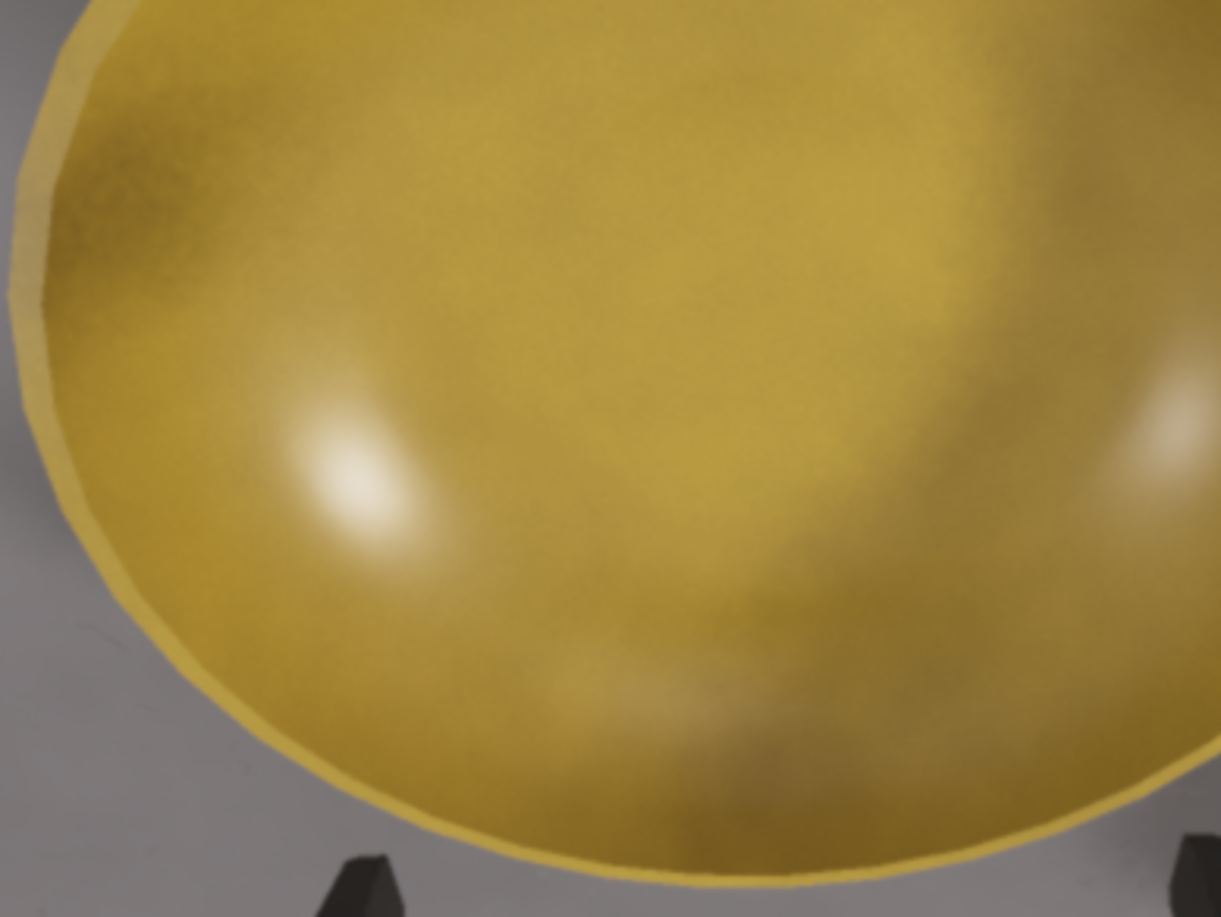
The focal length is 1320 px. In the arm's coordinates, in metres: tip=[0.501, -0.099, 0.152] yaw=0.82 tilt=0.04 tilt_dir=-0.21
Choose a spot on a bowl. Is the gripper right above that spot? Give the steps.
Bowl: pixel (764, 290)
Where the gripper would land: (757, 318)
Offset right in the image ≈ 0.001 m
Offset up in the image ≈ 0.004 m
Image right, in the arm's axes = (cos(yaw), sin(yaw)) = (cos(0.82), sin(0.82)) = (0.682, 0.731)
Image up, in the arm's axes = (-sin(yaw), cos(yaw)) = (-0.731, 0.682)
Move = offset right × image right + offset up × image up = 0.001 × (0.682, 0.731) + 0.004 × (-0.731, 0.682) = (-0.002, 0.003) m
New position = tip + move = (0.501, -0.099) + (-0.002, 0.003) = (0.499, -0.096) m
Length of the move = √((-0.002)² + 0.003²) = 0.004 m
Lined up (within 0.02 m)? 0.004 < 0.02, so yes
